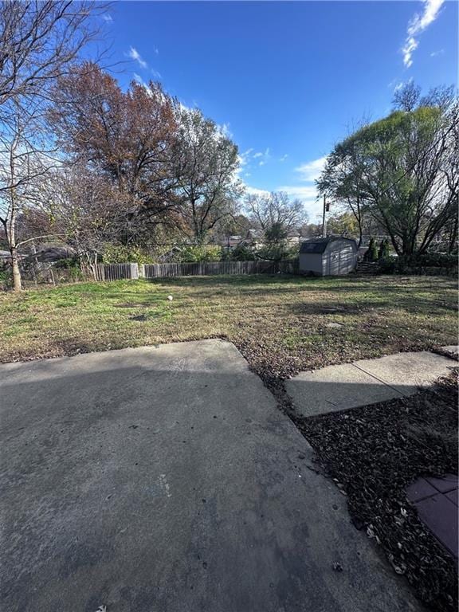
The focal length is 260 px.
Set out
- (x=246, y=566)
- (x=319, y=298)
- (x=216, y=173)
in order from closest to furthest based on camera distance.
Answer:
(x=246, y=566), (x=319, y=298), (x=216, y=173)

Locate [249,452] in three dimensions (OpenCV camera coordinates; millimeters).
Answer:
(129, 930, 1679)

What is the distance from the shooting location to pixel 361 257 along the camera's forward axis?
18.7m

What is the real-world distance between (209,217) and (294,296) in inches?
584

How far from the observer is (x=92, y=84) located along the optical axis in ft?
34.5

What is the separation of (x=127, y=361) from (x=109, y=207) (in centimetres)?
881

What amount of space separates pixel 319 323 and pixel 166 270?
1062cm

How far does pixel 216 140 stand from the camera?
680 inches

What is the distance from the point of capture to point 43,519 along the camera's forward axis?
4.14 ft

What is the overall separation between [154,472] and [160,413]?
58cm

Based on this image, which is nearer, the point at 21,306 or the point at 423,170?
the point at 21,306

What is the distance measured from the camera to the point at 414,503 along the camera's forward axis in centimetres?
133

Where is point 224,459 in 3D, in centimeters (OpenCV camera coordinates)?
(-3, 94, 162)

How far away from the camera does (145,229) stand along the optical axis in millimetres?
14430

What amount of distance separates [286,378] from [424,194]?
14.1 m

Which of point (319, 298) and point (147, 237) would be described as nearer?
point (319, 298)

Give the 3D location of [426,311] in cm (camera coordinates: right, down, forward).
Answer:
(395, 10, 529)

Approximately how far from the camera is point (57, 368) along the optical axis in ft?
9.37

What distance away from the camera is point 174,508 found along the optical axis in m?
1.31

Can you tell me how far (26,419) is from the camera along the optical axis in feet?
6.54

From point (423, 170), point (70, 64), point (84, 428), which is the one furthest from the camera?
point (423, 170)

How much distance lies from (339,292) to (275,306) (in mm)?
3165

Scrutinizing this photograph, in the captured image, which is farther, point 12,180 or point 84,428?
point 12,180
